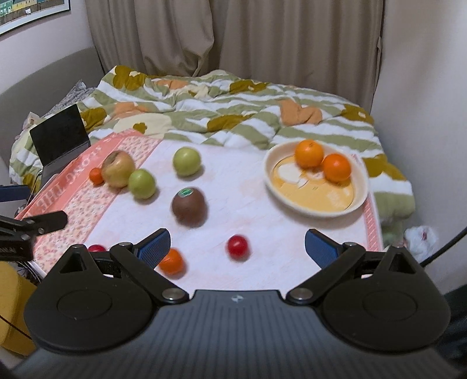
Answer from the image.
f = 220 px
How much jaw opening does the orange near 308,152 require (cm)? No need to be exact.

About 6 cm.

From the camera, how far is the orange near 308,152 (cm)? No need to be exact.

About 39 cm.

